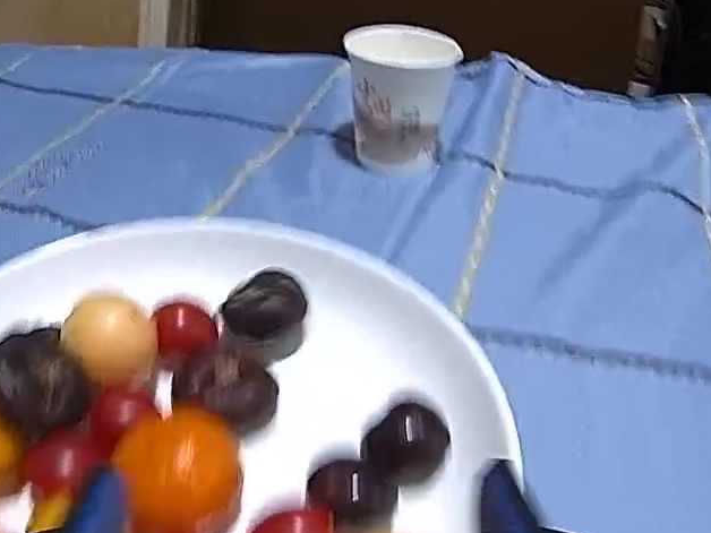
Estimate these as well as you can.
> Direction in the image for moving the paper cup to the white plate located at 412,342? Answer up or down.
down
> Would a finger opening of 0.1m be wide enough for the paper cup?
yes
